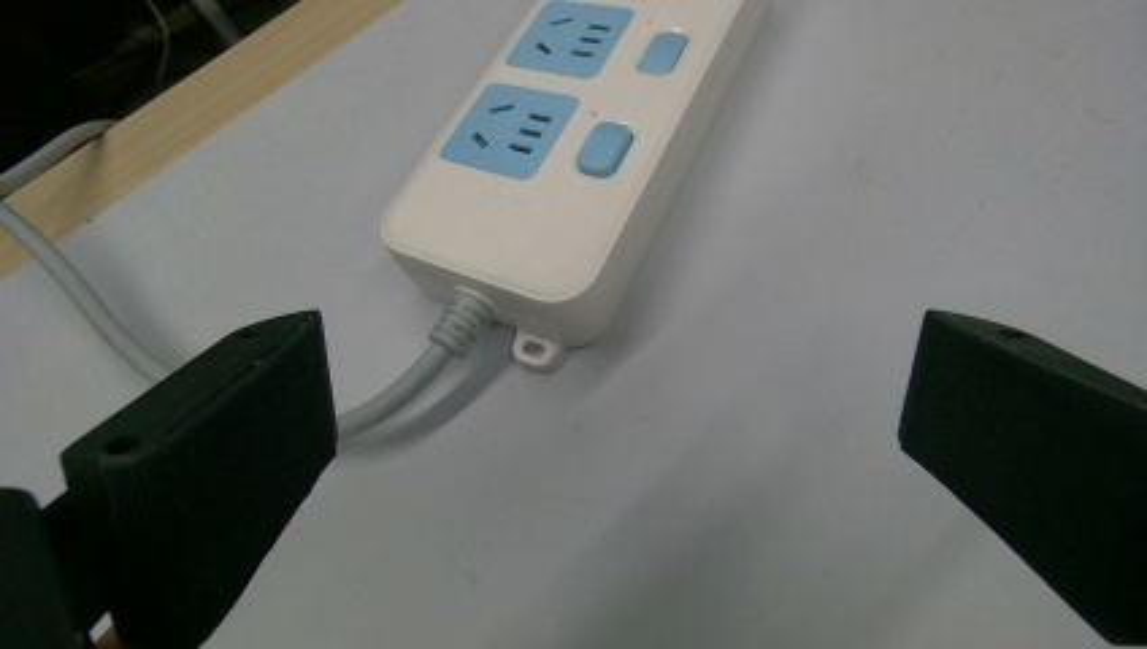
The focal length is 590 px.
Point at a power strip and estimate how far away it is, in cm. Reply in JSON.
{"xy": [569, 174], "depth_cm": 16.7}
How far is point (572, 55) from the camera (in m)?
0.190
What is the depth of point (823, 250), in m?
0.172
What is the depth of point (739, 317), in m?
0.167
